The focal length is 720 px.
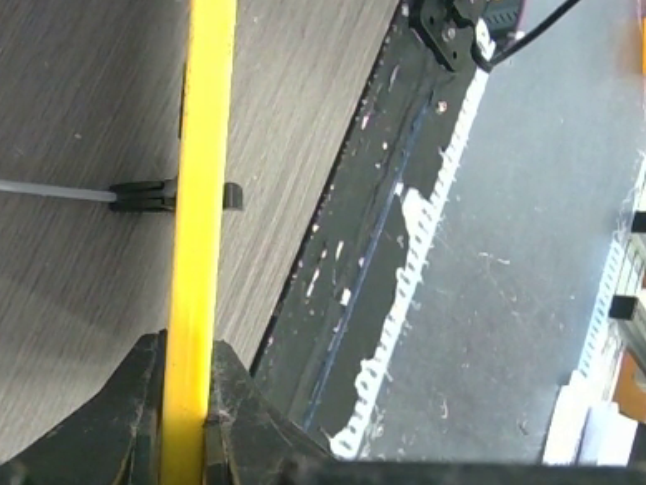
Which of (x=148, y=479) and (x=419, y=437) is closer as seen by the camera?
(x=148, y=479)

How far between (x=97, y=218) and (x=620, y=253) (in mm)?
733

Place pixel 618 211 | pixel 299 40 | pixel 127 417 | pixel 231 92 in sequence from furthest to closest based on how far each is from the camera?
pixel 618 211 > pixel 299 40 > pixel 231 92 > pixel 127 417

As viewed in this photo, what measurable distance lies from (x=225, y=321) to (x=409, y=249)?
0.194 m

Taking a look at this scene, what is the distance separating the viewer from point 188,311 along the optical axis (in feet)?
0.333

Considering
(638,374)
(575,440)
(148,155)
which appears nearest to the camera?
(148,155)

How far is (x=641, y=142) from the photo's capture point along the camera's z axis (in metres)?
0.960

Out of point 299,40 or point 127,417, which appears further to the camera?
point 299,40

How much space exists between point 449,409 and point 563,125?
0.325 m

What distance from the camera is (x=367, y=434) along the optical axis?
53.4 cm

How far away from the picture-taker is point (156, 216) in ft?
1.231

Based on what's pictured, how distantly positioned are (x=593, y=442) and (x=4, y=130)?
709 mm

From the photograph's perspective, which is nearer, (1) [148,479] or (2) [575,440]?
(1) [148,479]

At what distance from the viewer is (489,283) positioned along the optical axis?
66.7 centimetres

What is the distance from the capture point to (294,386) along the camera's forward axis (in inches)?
18.51

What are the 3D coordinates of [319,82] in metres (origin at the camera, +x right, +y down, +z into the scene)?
(-0.004, -0.104, 0.478)

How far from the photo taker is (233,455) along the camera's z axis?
0.084 meters

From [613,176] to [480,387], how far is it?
354mm

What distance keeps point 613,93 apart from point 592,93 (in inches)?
2.32

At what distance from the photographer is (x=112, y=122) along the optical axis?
351 mm

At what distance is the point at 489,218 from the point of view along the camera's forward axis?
0.661m

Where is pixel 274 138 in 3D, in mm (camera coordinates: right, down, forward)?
(-31, -64, 447)

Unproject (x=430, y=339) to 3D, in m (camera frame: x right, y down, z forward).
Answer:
(0.083, 0.078, 0.596)
